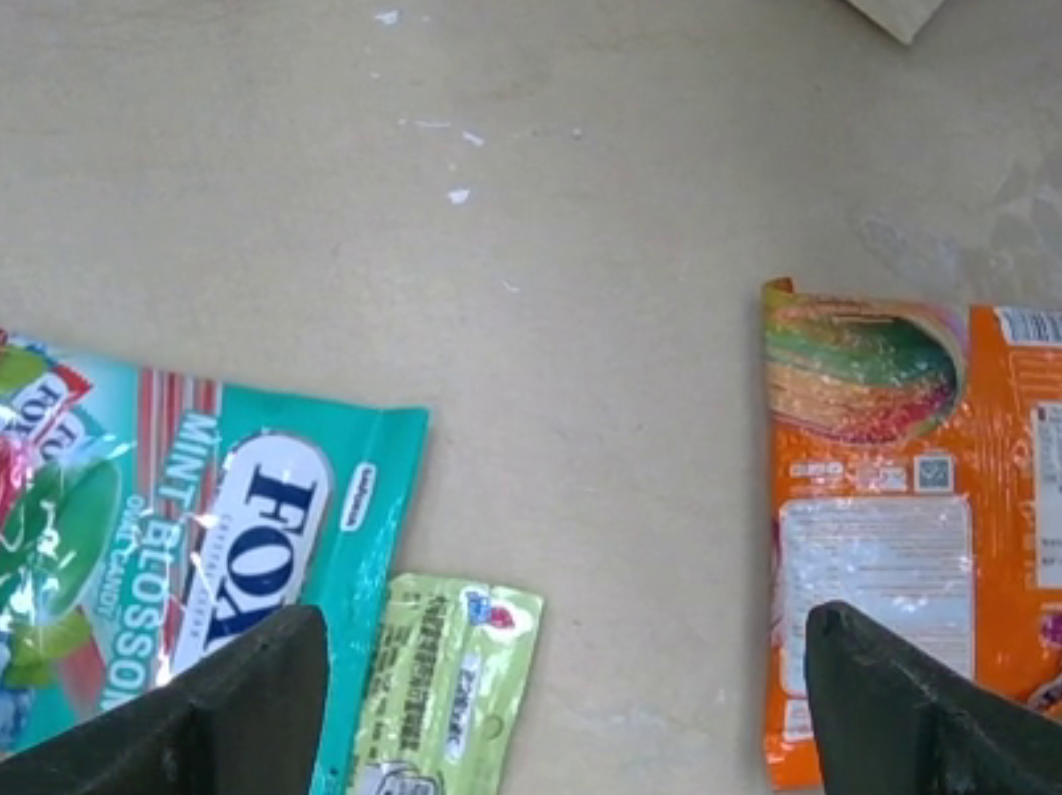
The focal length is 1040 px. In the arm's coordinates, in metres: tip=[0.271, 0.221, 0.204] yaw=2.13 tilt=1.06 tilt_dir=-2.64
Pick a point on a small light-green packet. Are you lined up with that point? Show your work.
Small light-green packet: at (458, 637)
Where the gripper would land if it went straight down: (521, 656)
Error right in the image ≈ -0.020 m
Error up in the image ≈ 0.006 m
Image right, in the arm's axes = (cos(yaw), sin(yaw)) = (cos(2.13), sin(2.13)) = (-0.531, 0.848)
Image up, in the arm's axes = (-sin(yaw), cos(yaw)) = (-0.848, -0.531)
Move = error right · image right + error up · image up = -0.020 · (-0.531, 0.848) + 0.006 · (-0.848, -0.531) = (0.006, -0.020) m
Goal = tip + move = (0.271, 0.221) + (0.006, -0.020) = (0.277, 0.201) m
Length of the move = √(0.006² + (-0.020)²) = 0.021 m
Lined up (within 0.02 m)? 0.021 ≥ 0.02, so no
